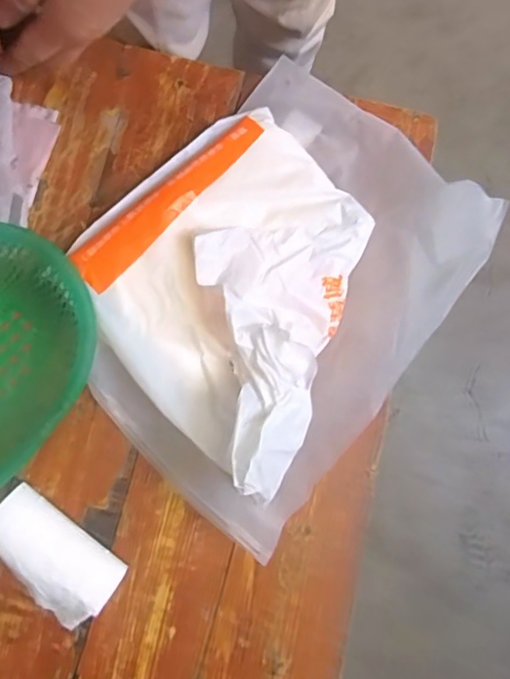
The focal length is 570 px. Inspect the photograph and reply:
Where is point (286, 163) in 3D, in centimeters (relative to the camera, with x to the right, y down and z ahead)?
(3.0, -17.6, 55.8)

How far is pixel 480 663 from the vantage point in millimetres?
1015

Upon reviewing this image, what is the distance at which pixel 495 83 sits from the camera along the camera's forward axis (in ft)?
3.516

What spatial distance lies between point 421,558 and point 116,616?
0.622 meters

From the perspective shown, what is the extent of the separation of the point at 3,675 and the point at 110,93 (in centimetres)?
56.4

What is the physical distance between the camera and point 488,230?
556 mm

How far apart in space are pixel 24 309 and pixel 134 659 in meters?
0.337

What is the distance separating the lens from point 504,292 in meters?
1.022

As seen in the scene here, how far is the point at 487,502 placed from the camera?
100.1 centimetres

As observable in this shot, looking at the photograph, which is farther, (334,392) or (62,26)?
(334,392)

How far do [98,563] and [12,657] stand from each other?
0.367 feet

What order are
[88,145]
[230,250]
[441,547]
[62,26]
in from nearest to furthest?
[62,26] → [230,250] → [88,145] → [441,547]

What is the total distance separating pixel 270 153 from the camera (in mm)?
556

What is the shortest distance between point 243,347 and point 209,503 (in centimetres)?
14.1

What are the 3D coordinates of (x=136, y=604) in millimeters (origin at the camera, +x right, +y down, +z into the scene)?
(-109, 238, 539)

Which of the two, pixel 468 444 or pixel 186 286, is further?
pixel 468 444

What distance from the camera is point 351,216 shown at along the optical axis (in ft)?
1.793

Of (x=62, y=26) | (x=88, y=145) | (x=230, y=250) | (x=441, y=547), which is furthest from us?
(x=441, y=547)

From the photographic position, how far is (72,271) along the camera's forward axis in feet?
1.646

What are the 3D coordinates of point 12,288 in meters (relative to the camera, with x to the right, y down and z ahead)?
(-0.241, -0.052, 0.558)

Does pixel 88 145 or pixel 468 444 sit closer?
pixel 88 145

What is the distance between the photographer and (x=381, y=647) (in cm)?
99.8

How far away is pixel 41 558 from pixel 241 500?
0.181 metres
